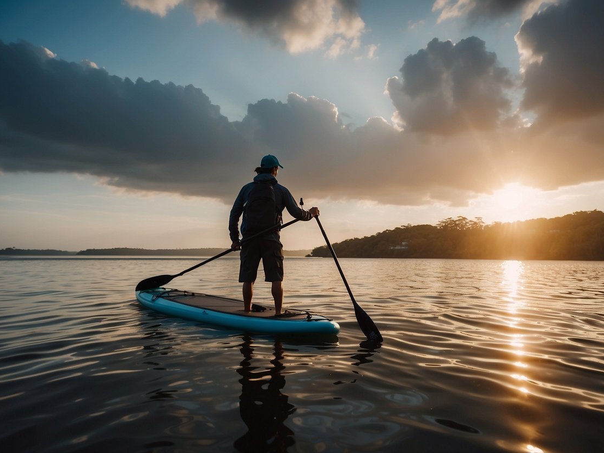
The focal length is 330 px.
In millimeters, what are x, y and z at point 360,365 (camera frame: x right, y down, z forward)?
(727, 1738, 4048)

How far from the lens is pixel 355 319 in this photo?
7063mm

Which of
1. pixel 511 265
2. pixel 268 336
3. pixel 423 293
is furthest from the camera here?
pixel 511 265

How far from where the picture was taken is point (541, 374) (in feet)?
12.2

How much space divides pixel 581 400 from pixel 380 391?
6.18ft

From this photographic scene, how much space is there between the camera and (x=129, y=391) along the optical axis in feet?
10.8

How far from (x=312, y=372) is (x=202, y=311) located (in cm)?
357

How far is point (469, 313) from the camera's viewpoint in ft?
25.5

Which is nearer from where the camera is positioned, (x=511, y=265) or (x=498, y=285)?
(x=498, y=285)

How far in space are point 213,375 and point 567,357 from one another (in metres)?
4.63

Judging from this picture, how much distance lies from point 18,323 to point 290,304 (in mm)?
6009

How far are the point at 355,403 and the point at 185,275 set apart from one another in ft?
73.9

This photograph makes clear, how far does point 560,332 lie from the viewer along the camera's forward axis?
5740 millimetres

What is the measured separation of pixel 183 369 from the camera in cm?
390

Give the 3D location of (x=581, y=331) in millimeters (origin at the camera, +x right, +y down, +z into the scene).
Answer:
(5105, 1926, 5832)

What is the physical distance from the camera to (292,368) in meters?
3.96

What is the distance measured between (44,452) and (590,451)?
377 centimetres

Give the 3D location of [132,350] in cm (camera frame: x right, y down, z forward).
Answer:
(-242, 178, 474)

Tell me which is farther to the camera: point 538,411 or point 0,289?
point 0,289

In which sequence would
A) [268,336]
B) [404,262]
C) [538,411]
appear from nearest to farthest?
1. [538,411]
2. [268,336]
3. [404,262]

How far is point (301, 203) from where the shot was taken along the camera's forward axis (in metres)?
6.66

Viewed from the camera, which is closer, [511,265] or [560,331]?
[560,331]

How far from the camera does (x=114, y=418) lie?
273 cm
